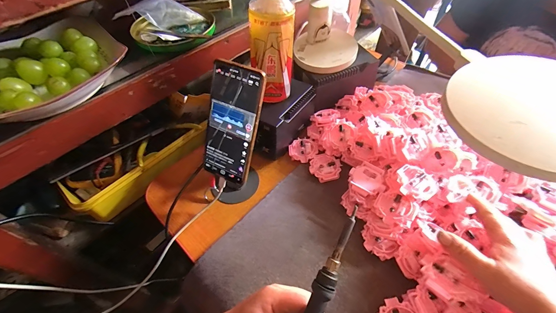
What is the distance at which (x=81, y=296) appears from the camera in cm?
72.1

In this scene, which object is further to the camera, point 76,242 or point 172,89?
point 76,242

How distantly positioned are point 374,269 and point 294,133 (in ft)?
0.846

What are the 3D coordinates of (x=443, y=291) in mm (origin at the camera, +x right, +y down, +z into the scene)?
(178, 146, 279)

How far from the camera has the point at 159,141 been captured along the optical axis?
0.532m

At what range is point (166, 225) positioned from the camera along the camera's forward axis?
0.388 m

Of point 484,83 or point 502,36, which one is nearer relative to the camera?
point 484,83

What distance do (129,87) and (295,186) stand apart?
11.34 inches

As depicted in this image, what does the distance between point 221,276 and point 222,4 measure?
45.6 centimetres

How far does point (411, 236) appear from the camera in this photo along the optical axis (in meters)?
0.341

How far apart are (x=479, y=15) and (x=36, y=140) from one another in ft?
3.614

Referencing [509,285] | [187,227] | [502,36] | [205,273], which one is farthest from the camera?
[502,36]

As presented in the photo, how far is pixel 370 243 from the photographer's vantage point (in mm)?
358

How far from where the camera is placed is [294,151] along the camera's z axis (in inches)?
18.66

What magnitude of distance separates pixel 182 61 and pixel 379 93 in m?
0.350

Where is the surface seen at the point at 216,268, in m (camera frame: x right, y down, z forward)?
(-0.085, 0.154, 0.349)

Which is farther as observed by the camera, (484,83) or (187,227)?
(187,227)

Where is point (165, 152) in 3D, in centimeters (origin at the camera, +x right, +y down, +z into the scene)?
(-21.4, -0.7, 48.0)

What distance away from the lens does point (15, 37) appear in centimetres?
33.6

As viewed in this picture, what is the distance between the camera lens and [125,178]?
440 millimetres

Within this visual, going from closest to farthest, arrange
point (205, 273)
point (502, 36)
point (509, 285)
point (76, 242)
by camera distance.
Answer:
1. point (509, 285)
2. point (205, 273)
3. point (76, 242)
4. point (502, 36)

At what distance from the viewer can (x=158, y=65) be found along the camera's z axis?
0.365m

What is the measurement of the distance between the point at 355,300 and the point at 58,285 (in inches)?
19.03
